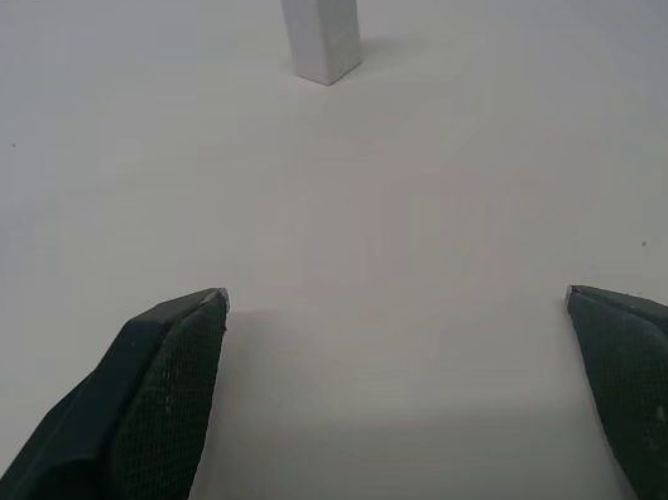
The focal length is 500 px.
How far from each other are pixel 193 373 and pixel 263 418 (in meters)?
0.024

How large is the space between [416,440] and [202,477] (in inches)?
1.61

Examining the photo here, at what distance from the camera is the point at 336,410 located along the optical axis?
0.100 metres

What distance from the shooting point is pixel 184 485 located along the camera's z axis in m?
0.077

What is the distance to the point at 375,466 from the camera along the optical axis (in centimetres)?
9.2

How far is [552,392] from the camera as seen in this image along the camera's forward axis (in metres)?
0.098

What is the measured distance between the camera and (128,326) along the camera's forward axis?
0.077m

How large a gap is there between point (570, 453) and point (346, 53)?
15.4 cm

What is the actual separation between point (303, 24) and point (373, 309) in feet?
0.368

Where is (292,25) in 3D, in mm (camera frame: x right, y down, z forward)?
(-15, -79, 177)

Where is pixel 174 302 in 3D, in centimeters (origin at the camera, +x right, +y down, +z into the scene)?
(-2.9, 1.0, 9.1)

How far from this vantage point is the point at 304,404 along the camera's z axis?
101 millimetres

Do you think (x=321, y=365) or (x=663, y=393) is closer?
(x=663, y=393)

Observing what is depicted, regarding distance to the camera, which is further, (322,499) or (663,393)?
(322,499)

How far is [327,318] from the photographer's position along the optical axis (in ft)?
0.374

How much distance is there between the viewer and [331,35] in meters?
0.178

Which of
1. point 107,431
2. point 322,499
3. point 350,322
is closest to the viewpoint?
point 107,431

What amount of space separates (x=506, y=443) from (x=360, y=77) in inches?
5.70

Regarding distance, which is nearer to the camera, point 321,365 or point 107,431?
point 107,431

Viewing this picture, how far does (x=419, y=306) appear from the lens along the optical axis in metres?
0.114

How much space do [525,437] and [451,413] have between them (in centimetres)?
1.5

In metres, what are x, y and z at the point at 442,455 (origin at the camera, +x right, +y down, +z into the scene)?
(0.021, 0.039, 0.092)

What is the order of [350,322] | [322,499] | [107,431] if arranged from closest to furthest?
[107,431]
[322,499]
[350,322]
